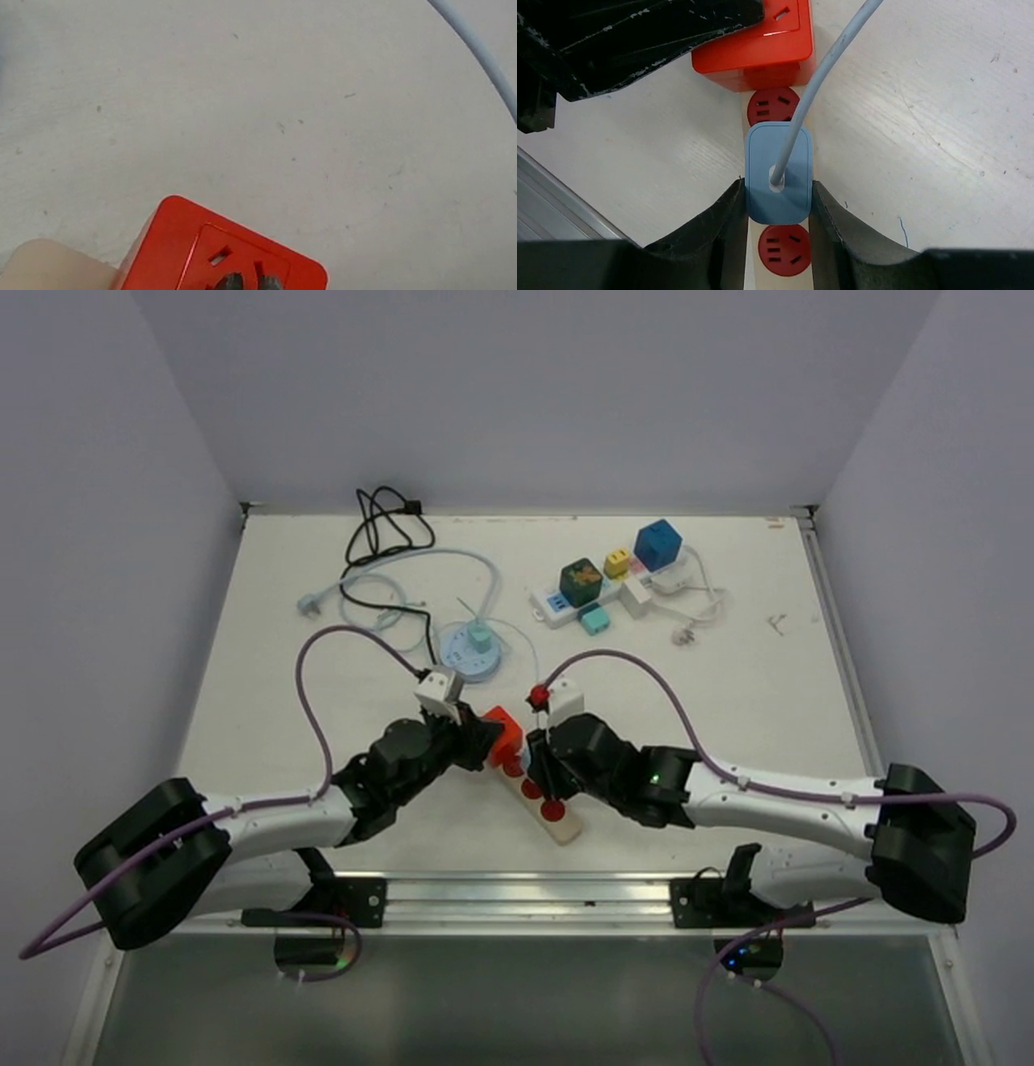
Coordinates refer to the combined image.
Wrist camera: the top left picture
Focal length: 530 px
How much left-right adjustment before the fingers are lined up with the red cube adapter at (x=202, y=241)? Use mm. Answer in JSON. Use signs: + is right. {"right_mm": -15}
How far ahead, along the approach direction, is the red cube adapter at (x=202, y=241) from the gripper fingers? Use mm. Answer in JSON. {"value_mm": 14}
